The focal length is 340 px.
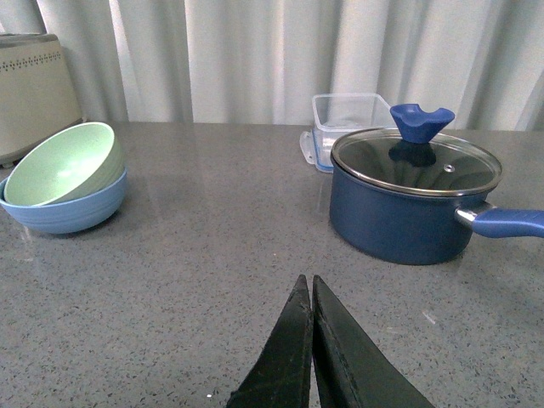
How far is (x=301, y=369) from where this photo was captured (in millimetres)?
64

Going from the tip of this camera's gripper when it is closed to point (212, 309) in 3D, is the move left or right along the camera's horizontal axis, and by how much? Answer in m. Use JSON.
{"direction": "left", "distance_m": 0.061}

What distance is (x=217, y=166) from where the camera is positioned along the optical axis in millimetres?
558

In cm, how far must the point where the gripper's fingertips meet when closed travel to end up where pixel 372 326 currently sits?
21.0

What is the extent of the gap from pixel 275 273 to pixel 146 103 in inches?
22.68

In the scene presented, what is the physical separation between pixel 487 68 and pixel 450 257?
561 mm

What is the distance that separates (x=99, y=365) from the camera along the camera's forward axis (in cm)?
24.9

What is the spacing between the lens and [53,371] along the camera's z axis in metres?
0.246

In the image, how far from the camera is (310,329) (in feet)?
0.259

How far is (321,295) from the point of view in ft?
0.289

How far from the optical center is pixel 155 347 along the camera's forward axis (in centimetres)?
26.3

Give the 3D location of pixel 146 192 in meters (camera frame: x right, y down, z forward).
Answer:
(-0.178, -0.022, 0.479)

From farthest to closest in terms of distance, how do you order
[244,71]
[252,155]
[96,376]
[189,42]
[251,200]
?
[244,71], [189,42], [252,155], [251,200], [96,376]

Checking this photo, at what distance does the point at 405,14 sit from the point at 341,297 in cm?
59.1

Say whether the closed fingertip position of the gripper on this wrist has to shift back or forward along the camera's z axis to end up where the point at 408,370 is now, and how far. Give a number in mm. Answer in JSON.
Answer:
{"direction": "forward", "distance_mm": 147}

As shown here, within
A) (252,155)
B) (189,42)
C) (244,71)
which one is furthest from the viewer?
(244,71)

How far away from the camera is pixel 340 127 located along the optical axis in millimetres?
711

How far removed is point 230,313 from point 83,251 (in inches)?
7.46

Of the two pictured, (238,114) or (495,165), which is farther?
(238,114)

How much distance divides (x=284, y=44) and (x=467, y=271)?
526 mm

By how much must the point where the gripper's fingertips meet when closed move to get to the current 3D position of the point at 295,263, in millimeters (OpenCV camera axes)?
(16, 34, 248)

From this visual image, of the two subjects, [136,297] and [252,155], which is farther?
[252,155]

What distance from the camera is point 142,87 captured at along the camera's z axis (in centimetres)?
72.3

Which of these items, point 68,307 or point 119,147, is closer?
point 68,307

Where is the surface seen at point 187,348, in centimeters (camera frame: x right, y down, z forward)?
(-6.6, 10.9, 26.2)

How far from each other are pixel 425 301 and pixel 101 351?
0.905 ft

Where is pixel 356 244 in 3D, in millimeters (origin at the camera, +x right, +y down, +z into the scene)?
(90, 39, 363)
